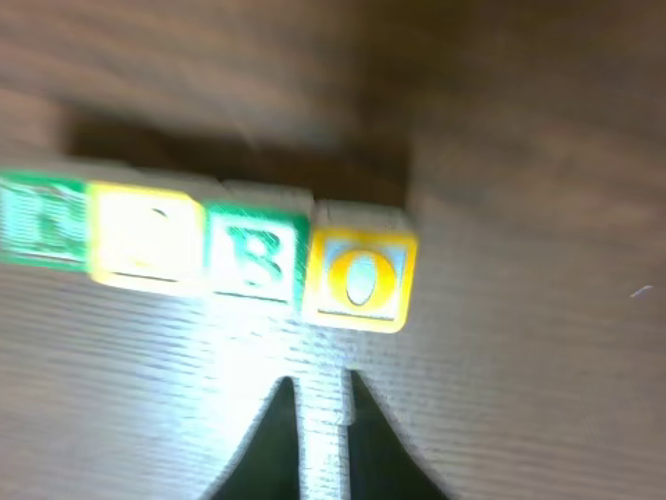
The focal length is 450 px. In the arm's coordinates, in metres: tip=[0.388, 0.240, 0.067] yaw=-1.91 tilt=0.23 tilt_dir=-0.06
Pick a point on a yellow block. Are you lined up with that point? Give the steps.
Yellow block: pixel (144, 220)
Spot straight below the gripper: (322, 304)
Gap right in the picture ~ -0.050 m
Gap up in the picture ~ 0.036 m
Picture right, in the arm's axes = (cos(yaw), sin(yaw)) = (cos(-1.91), sin(-1.91)) = (-0.333, -0.943)
Picture up, in the arm's axes = (-sin(yaw), cos(yaw)) = (0.943, -0.333)
Move = gap right * picture right + gap up * picture up = -0.050 * (-0.333, -0.943) + 0.036 * (0.943, -0.333) = (0.051, 0.035) m
Target = tip + move = (0.388, 0.240) + (0.051, 0.035) = (0.439, 0.275) m
Distance to move = sqrt(0.051**2 + 0.035**2) = 0.062 m
Lined up (within 0.02 m)? 0.062 >= 0.02, so no
